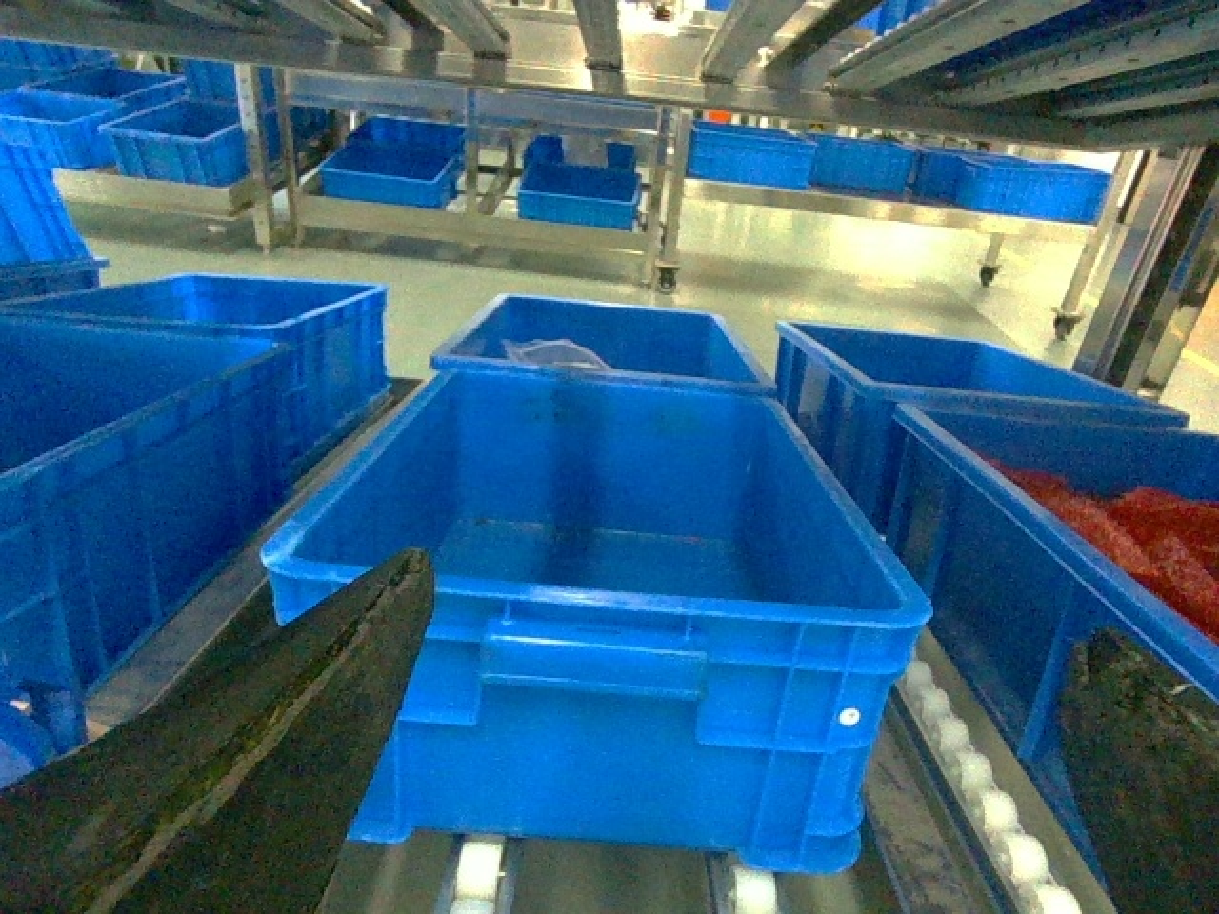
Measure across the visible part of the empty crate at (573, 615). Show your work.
Real span ≈ 29.5 cm
Edge pixels: (275, 594), (914, 640)
Span in pixels = √((914 - 275)² + (640 - 594)²) = 641 px
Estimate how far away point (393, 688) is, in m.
0.093
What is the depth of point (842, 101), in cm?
98.0
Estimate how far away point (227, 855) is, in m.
0.064
